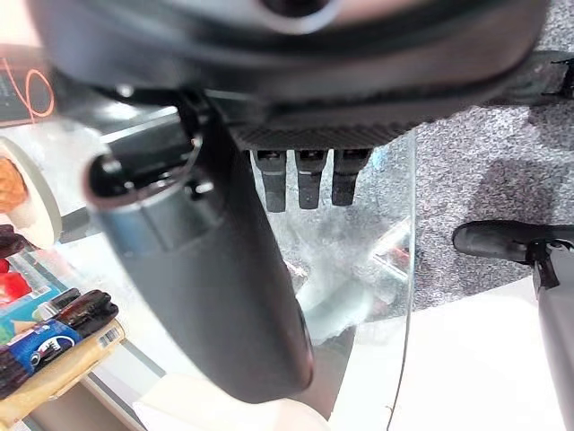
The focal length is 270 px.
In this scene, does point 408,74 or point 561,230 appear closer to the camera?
point 408,74

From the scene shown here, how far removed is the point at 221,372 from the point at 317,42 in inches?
3.51

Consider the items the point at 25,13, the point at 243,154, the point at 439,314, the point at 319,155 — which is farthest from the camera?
the point at 439,314

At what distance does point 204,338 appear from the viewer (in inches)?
2.92

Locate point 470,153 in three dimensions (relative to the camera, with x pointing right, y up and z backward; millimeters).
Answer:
(329, 127, -485)

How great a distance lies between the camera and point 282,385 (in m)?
0.10

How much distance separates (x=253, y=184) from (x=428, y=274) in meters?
0.63

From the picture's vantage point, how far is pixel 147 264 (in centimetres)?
6.2

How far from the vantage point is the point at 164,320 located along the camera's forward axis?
0.07 metres

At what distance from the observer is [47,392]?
42.0 cm

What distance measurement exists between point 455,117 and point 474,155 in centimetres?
7.8

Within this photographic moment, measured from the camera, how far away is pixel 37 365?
1.271 feet

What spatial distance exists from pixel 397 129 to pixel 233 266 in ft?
0.18

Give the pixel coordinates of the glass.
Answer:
[395,233]

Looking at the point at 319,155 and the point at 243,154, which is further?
the point at 319,155

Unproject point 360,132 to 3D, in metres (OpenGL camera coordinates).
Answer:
(0.019, 0.024, -0.071)

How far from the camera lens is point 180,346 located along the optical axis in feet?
0.26

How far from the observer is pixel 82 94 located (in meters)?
0.05
